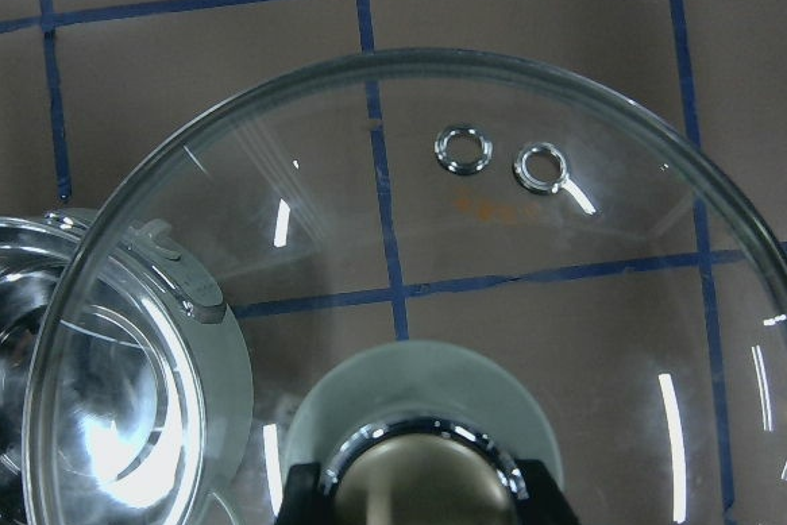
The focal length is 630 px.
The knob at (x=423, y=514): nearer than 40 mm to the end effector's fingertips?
Yes.
